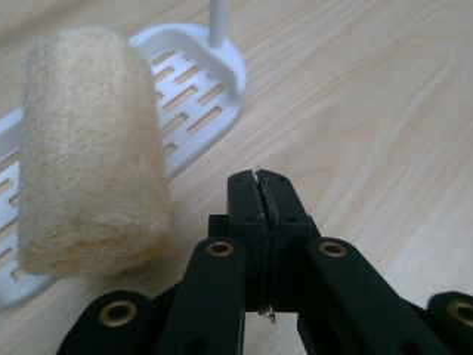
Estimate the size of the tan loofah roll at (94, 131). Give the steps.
Real span: about 8.6 cm
Opposite edges: (94, 28), (94, 272)
Apparent span = 272 - 28 = 244 px
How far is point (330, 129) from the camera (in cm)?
16.9
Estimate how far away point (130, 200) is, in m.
0.093
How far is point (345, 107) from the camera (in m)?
0.175
